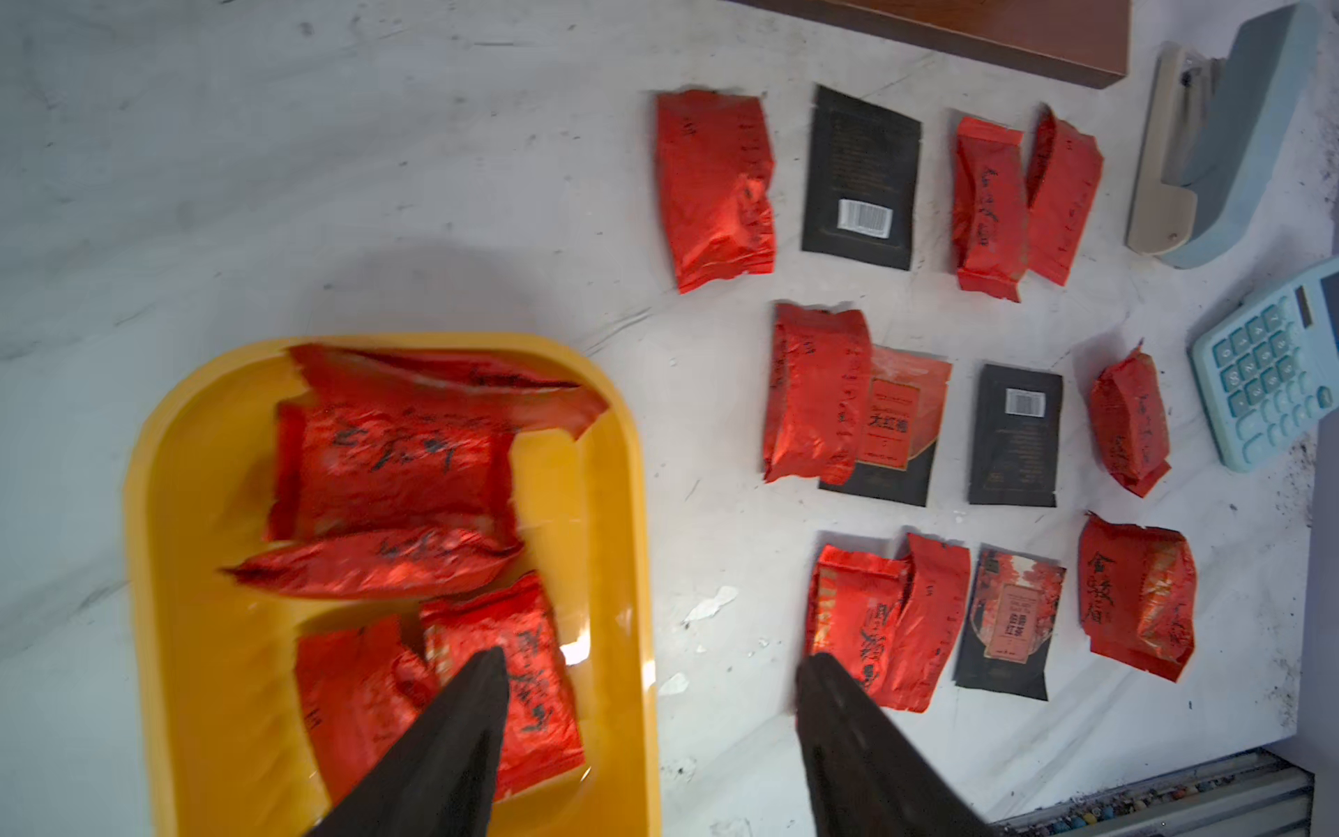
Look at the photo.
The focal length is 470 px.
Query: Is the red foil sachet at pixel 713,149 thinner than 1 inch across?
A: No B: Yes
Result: A
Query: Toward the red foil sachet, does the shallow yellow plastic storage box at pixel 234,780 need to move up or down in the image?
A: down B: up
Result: B
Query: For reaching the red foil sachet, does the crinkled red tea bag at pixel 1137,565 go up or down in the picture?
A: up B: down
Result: A
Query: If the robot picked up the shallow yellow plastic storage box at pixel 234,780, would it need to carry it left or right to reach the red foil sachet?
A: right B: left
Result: A
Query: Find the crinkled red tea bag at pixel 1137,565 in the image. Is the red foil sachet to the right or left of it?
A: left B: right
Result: A
